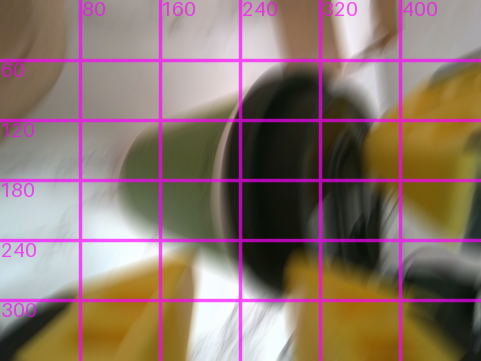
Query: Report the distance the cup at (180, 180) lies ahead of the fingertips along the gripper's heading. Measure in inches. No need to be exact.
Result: ~1 inch
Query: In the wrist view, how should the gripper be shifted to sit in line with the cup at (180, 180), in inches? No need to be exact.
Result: left 1 inch, up 1 inch
